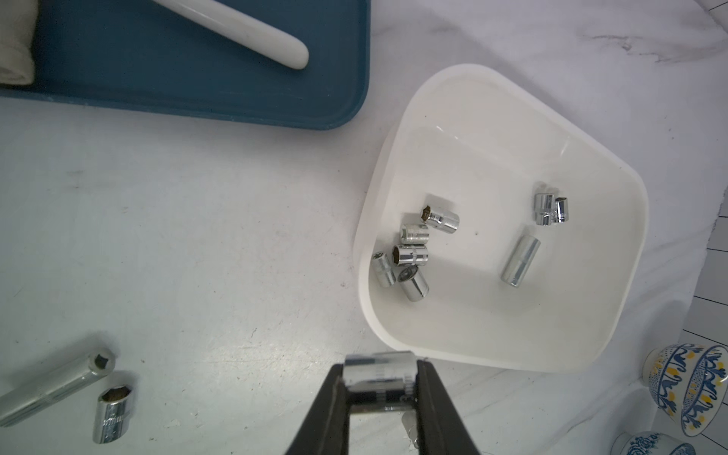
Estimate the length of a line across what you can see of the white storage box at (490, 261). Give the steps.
Real span: about 16.2 cm
Edge pixels: (456, 361), (545, 105)
Span in pixels = sqrt((545 - 456)^2 + (361 - 105)^2) = 271 px
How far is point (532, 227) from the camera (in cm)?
25.6
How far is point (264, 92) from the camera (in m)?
0.163
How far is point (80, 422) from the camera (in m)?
0.159
